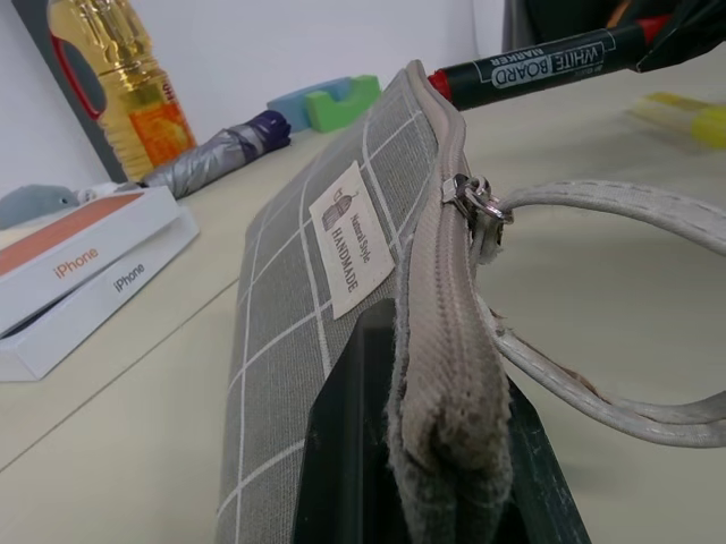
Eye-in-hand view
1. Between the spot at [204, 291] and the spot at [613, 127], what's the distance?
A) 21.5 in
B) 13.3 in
B
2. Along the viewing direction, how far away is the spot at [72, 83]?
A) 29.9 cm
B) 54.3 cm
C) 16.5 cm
B
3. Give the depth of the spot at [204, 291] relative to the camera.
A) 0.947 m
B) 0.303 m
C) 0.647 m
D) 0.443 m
B
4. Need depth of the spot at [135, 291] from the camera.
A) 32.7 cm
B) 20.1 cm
A
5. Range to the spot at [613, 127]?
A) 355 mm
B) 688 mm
A
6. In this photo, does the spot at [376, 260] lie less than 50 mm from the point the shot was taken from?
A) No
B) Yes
A
